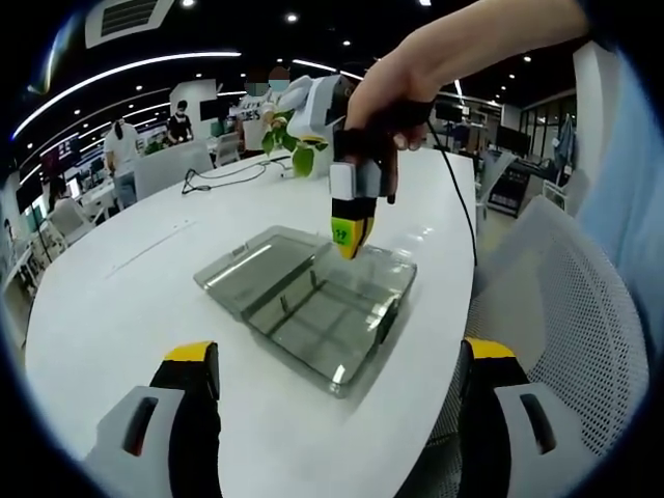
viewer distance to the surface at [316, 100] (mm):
163
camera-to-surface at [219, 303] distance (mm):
204
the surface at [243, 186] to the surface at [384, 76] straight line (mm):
632
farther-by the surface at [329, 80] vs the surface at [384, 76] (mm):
28
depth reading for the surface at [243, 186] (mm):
654
